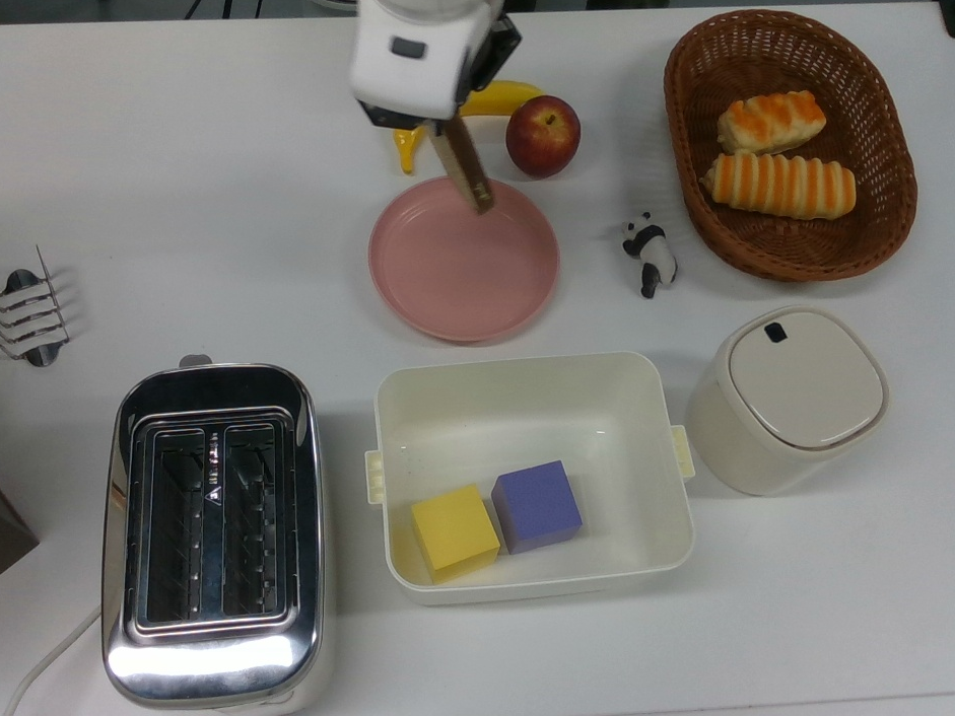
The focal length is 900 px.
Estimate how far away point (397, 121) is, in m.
0.682
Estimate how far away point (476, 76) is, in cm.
70.2
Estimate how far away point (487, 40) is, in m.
0.596
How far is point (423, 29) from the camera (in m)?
0.530
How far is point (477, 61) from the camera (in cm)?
60.6
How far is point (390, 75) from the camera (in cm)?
53.6
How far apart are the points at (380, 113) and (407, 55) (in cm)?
12.5
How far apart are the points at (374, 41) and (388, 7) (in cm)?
2.1
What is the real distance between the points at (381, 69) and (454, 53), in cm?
4.4
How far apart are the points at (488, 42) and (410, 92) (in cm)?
10.5
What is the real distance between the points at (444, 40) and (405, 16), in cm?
2.6
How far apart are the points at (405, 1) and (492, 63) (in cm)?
18.3
